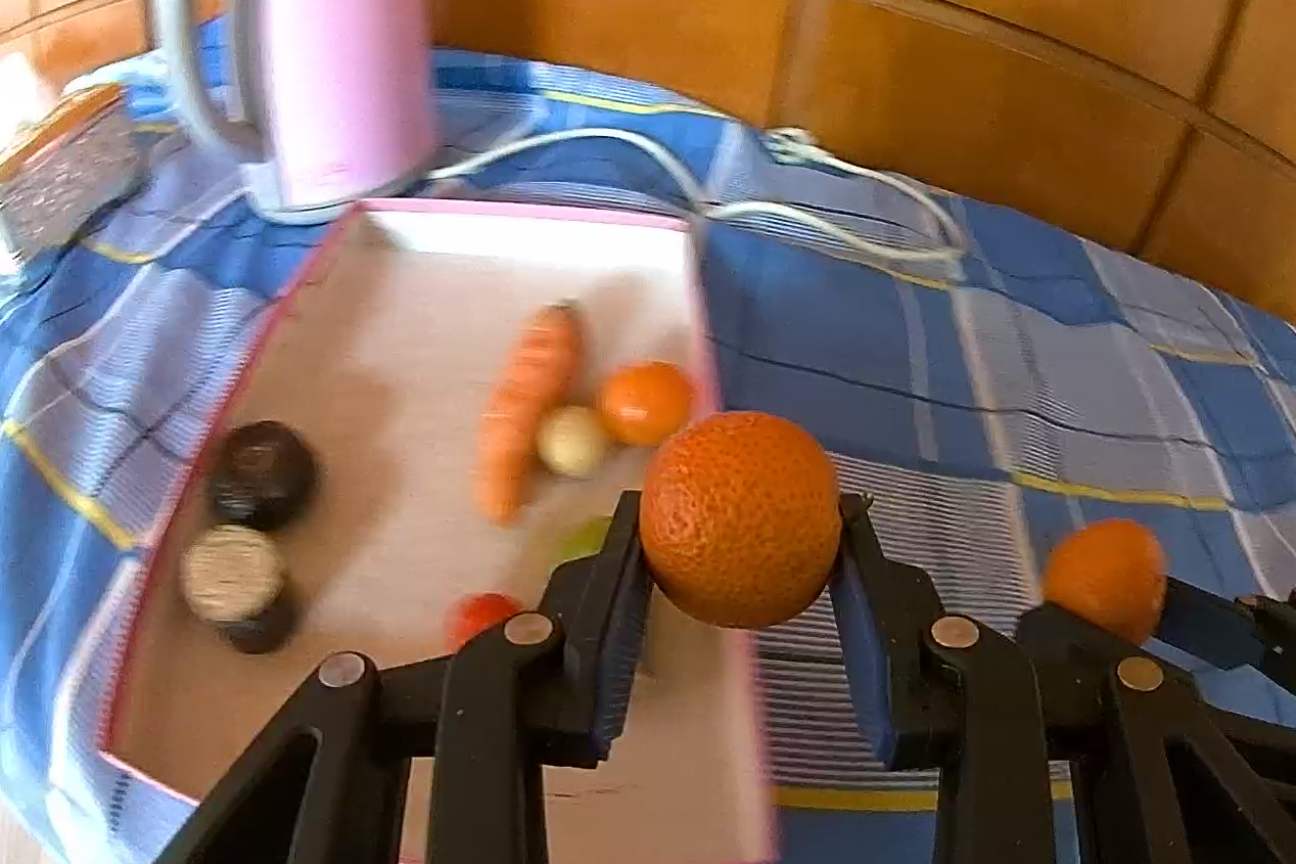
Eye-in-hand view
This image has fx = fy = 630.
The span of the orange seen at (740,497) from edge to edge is 3.3 cm.
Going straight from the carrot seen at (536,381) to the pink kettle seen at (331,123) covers 22.4 cm.
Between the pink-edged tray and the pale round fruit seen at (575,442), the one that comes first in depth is the pale round fruit.
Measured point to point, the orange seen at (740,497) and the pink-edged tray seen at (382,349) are 22.6 cm apart.
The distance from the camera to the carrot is 22.6 cm.
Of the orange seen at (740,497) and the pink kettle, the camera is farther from the pink kettle.
